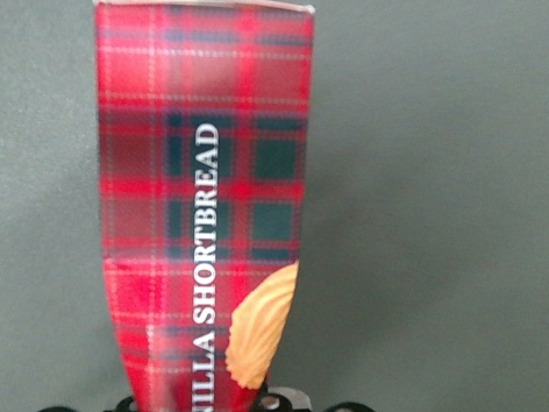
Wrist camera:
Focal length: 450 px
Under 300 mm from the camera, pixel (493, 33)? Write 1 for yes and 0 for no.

1

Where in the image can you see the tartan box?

(204, 213)

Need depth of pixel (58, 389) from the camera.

211 mm

